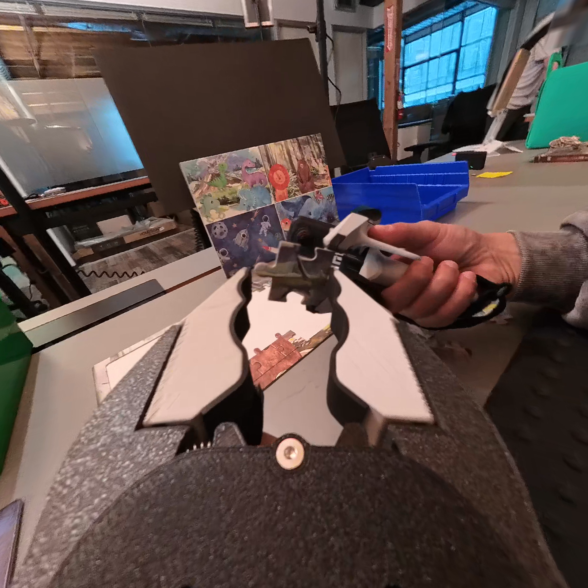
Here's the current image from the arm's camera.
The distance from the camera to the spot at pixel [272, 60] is 52.7 cm.
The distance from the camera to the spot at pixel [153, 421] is 6.1 cm.
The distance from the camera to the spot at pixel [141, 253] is 315.8 cm.
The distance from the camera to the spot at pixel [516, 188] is 65.0 cm.
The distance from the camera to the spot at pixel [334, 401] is 7.7 cm.
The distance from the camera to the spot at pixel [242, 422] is 21.9 cm.
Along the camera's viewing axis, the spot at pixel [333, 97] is 424.9 cm out.
